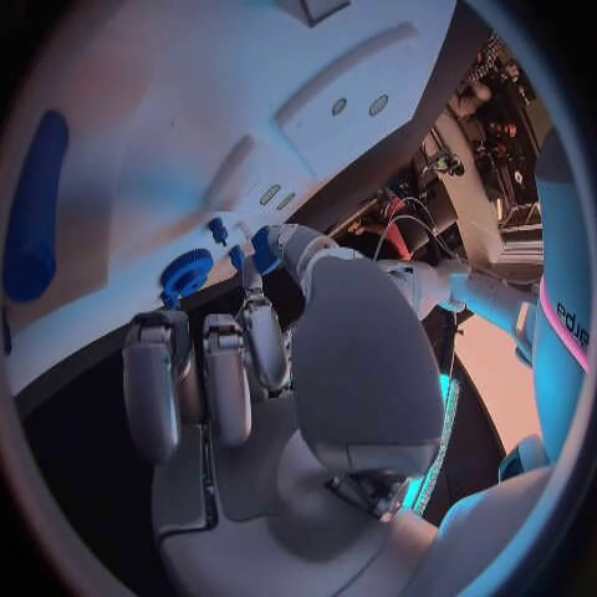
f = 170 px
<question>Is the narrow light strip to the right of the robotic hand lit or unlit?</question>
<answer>The light strip is lit.</answer>
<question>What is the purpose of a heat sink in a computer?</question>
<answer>A heat sink draws heat away from components such as the processor to keep them from overheating.</answer>
<question>Range to the small blue peg located at (219, 229) in mm? Just the number.</question>
<answer>135</answer>
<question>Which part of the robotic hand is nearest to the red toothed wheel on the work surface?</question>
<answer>The toothed wheel is blue, not red.</answer>
<question>Tell me the distance between the camera and the gear located at (187, 275). (in mm) Just the number.</question>
<answer>153</answer>
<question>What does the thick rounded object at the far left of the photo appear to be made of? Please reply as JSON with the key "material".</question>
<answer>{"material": "plastic"}</answer>
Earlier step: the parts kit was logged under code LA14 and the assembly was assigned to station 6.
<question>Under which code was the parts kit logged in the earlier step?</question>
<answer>LA14</answer>
